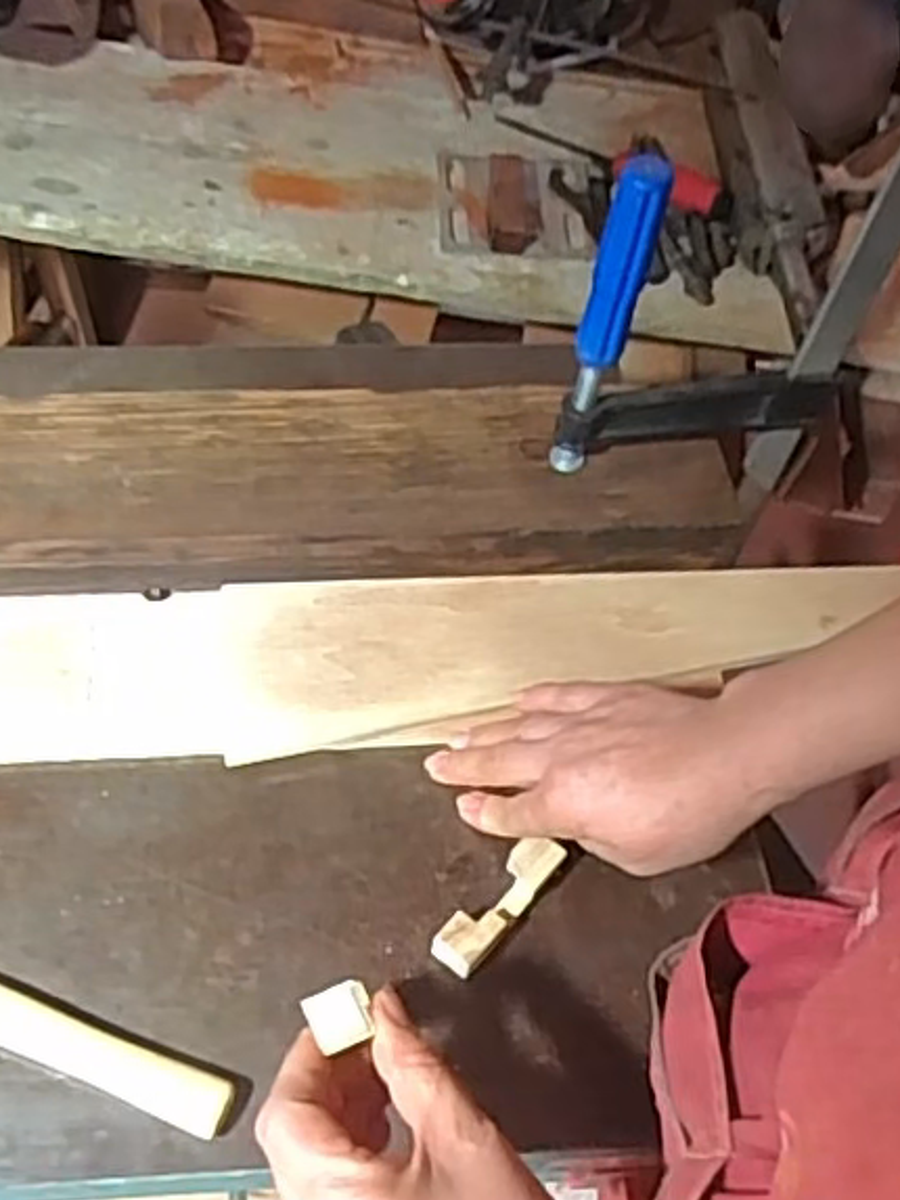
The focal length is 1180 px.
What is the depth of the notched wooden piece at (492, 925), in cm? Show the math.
Edges: (555, 840), (442, 967)
True span ≈ 8.3 cm
Span in pixels = √((555 - 442)² + (967 - 840)²) = 170 px
Depth = focal length × true span / span in pixels = 1180 × 8.3 / 170 = 57.6 cm
